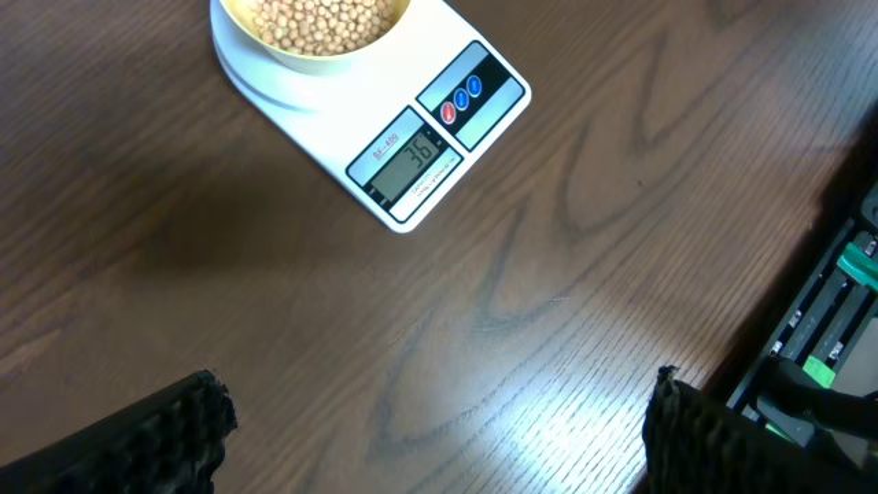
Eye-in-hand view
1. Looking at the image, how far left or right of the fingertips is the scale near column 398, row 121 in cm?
left: 3.1
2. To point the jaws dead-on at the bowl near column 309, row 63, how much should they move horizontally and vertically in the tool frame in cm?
left: 7.9, then up: 5.4
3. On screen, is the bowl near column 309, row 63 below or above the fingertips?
above
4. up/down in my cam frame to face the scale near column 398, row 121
up
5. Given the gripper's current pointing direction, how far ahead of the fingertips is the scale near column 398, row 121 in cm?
25.1
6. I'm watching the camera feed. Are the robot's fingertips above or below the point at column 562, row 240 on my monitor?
below
